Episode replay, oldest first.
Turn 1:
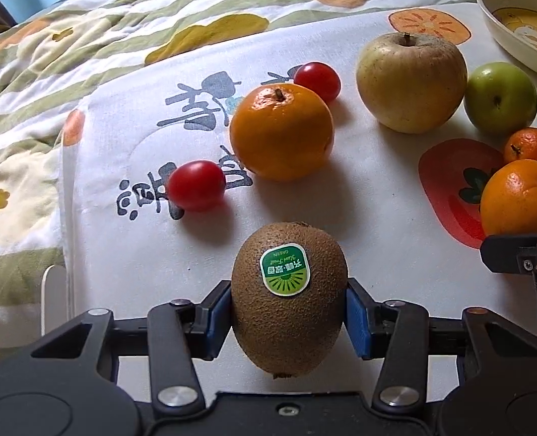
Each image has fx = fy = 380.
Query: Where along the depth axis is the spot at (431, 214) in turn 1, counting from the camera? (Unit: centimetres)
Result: 20.0
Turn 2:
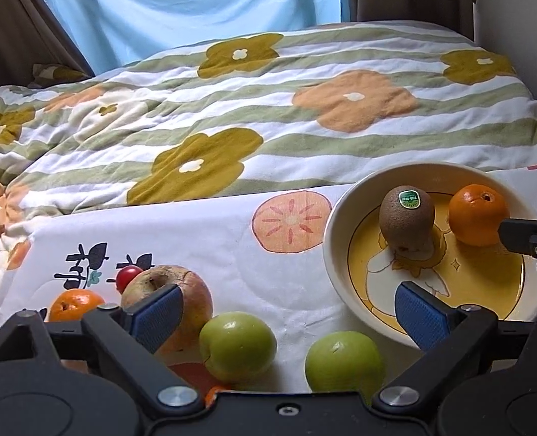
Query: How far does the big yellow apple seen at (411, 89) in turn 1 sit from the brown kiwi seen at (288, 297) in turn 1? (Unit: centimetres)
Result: 14.1
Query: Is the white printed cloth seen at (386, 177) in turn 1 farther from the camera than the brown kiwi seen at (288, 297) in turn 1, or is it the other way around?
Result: white printed cloth
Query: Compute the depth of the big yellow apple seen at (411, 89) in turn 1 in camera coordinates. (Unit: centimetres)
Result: 19.3
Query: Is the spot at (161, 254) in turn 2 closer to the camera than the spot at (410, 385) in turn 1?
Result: no
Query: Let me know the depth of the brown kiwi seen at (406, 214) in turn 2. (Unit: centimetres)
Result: 29.5
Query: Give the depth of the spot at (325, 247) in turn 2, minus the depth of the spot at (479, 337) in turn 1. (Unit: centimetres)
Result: 21.9
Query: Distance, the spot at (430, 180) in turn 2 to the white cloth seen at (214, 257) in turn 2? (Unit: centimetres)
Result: 22.5
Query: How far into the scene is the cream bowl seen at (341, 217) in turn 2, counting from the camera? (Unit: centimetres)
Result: 32.4
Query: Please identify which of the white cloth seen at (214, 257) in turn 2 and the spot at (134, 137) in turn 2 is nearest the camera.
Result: white cloth seen at (214, 257) in turn 2
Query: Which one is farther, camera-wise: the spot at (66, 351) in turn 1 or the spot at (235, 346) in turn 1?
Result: spot at (235, 346) in turn 1
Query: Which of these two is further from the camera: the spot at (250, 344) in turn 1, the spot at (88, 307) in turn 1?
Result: spot at (88, 307) in turn 1
